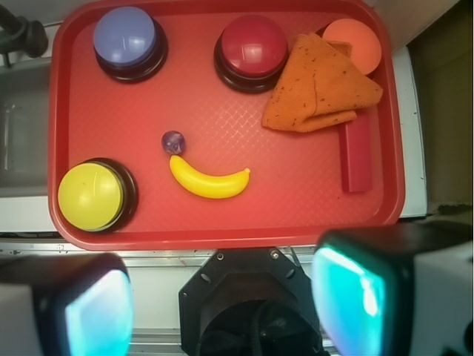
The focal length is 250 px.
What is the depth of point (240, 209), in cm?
27.7
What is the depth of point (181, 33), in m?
0.287
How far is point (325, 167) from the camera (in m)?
0.281
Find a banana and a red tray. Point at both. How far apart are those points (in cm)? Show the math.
Banana: at (212, 187), depth ~ 25.6 cm
Red tray: at (293, 199), depth ~ 27.8 cm
Gap across the image ~ 9.2 cm
Depth gap = 27.8 - 25.6 = 2.2 cm
Total distance = sqrt(gap across the image**2 + depth gap**2) = sqrt(9.2**2 + 2.2**2) = 9.5 cm
